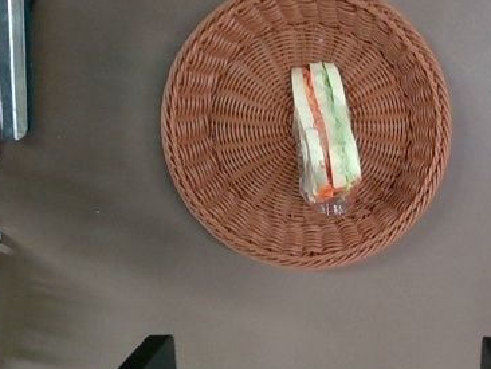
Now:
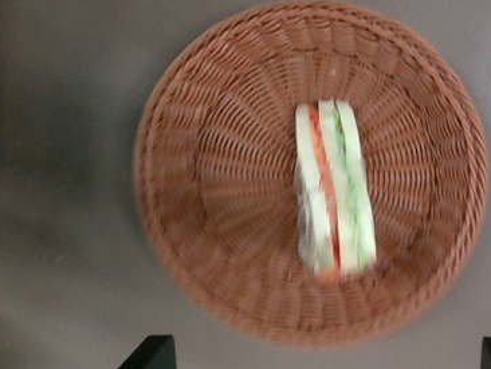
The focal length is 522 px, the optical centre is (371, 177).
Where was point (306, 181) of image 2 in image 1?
[302, 123]
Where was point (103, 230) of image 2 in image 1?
[134, 185]
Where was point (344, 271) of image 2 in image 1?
[336, 193]
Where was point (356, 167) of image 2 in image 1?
[342, 111]
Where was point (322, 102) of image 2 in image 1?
[312, 64]
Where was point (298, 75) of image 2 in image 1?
[292, 45]
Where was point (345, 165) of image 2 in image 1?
[333, 110]
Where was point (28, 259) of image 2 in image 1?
[72, 214]
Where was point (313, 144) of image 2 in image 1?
[306, 95]
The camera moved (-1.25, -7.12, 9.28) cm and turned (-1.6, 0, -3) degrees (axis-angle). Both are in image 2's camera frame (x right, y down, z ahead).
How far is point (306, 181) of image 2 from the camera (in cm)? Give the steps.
Match in image 1: (302, 123)
Lens distortion: small
Corrected for the turn = (302, 123) rotated by (1.6, 0, 3) degrees = (305, 105)
Parallax in y = 105 - 181 = -76 px
Pixels from centre = 105 - 177 = -72 px
Depth = (focal length * move down - pixels from centre * move ahead) / parallax = (522 * (-7.12) - (-72) * 9.28) / (-76) = (-3716.64 - (-668.16)) / (-76) = -3048.48 / (-76) = 40.1 cm
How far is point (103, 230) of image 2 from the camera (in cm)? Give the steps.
Match in image 1: (134, 185)
Lens distortion: small
Corrected for the turn = (134, 185) rotated by (1.6, 0, 3) degrees = (134, 158)
Parallax in y = 158 - 230 = -72 px
Pixels from centre = 158 - 177 = -19 px
Depth = (focal length * move down - pixels from centre * move ahead) / parallax = (522 * (-7.12) - (-19) * 9.28) / (-72) = (-3716.64 - (-176.32)) / (-72) = -3540.32 / (-72) = 49.2 cm
